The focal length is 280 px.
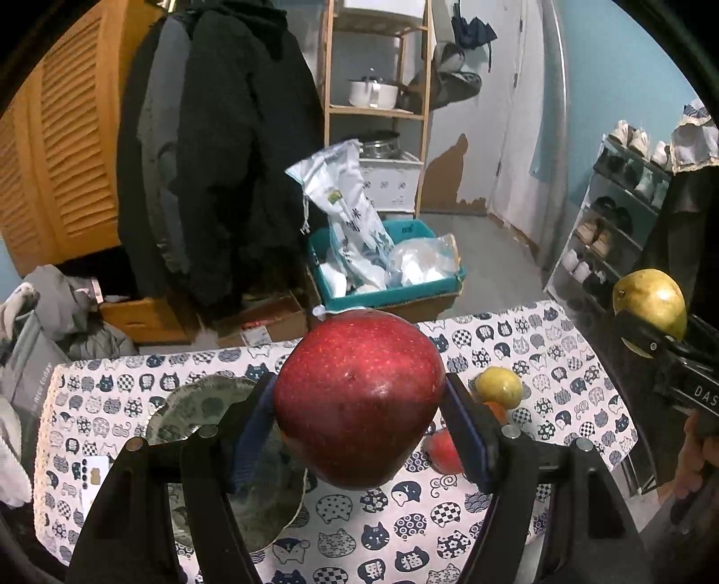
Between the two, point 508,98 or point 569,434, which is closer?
point 569,434

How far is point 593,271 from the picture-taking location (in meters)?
0.905

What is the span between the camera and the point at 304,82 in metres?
0.598

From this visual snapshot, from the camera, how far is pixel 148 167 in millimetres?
384

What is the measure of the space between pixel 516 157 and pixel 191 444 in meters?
2.060

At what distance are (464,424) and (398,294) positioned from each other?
52.9 cm

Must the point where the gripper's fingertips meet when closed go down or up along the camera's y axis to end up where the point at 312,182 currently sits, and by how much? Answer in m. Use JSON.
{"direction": "up", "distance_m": 0.269}

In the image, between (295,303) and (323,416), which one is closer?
(323,416)

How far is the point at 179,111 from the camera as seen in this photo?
34.6cm

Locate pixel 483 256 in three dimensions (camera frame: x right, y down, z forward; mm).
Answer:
(711, -261, 1426)

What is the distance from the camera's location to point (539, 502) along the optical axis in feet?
0.787

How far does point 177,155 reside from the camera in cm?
38.7

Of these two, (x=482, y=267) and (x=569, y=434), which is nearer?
(x=569, y=434)

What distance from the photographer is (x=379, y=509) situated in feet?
0.859

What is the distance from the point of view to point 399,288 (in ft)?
1.935

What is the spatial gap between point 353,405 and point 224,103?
56.8 cm

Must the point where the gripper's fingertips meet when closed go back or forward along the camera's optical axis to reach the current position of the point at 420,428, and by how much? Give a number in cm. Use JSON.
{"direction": "back", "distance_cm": 4.5}

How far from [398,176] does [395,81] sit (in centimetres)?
31.9

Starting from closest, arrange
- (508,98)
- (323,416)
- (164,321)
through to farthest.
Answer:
(323,416), (164,321), (508,98)

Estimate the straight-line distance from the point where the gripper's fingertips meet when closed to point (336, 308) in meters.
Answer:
0.447

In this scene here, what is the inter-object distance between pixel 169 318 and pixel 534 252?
1.942 meters

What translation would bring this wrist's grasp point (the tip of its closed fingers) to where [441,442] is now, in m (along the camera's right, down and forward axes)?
(0.101, 0.133, 0.161)

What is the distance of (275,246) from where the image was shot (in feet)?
2.074

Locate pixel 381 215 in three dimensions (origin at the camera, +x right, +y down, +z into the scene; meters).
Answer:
(0.073, -0.269, 0.816)

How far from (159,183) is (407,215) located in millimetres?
700

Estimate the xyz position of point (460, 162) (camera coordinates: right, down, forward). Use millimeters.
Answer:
(676, -918, 1548)

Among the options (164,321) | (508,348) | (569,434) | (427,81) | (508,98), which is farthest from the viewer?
(508,98)
